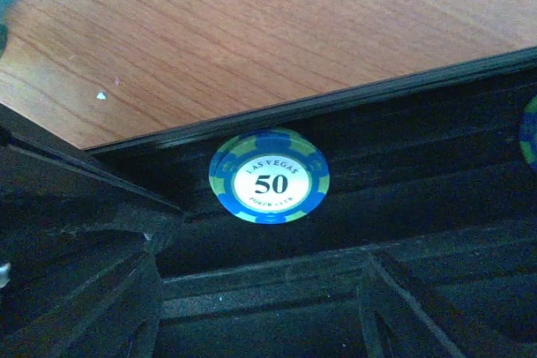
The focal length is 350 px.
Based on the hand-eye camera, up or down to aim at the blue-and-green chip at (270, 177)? up
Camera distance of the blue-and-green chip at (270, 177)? approx. 11.8cm
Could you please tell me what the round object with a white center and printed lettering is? It is a poker chip.
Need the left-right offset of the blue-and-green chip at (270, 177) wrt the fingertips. 0.3cm right
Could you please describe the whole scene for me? A blue-and-green poker chip with a white center lies on a dark, ridged surface, and part of a similar chip shows at the right edge. A wood-grain surface fills the top of the view. Black parts, which may belong to the gripper, appear along the bottom and left.
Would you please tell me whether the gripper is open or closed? The gripper appears to be open, though the dark image makes it hard to be certain.
